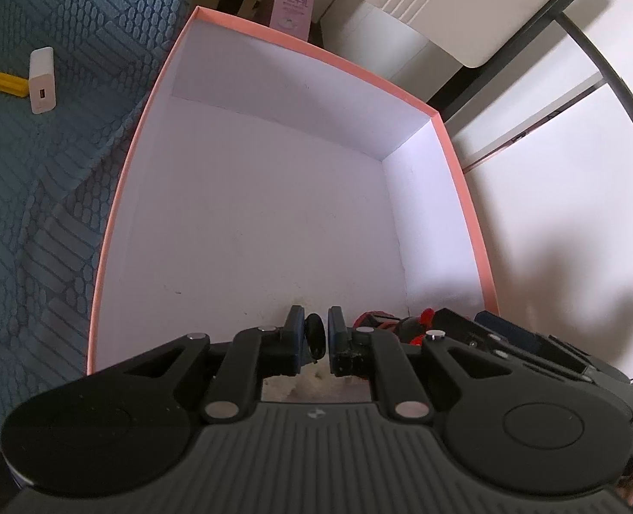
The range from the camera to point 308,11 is 0.875 m.
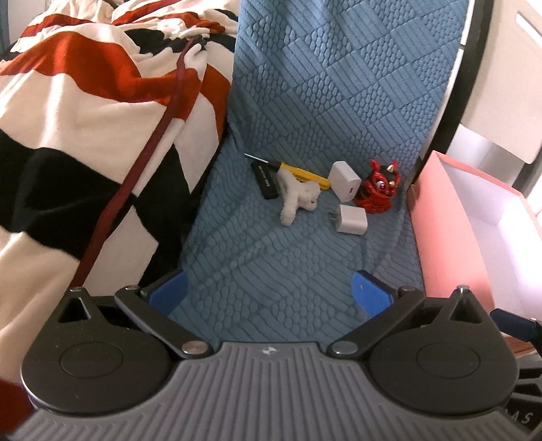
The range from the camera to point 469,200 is 0.420 m.
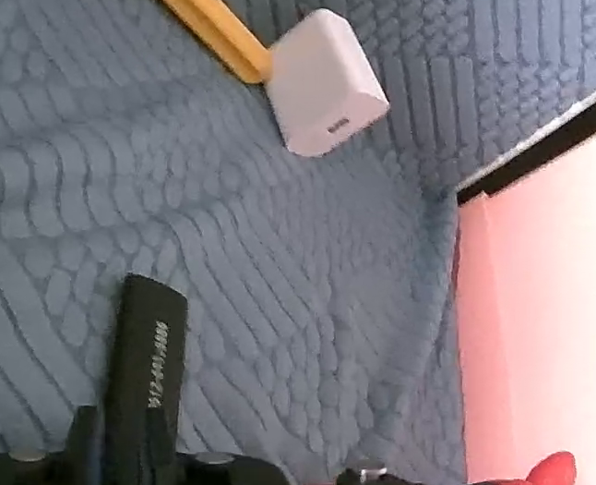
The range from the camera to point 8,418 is 0.157 m.
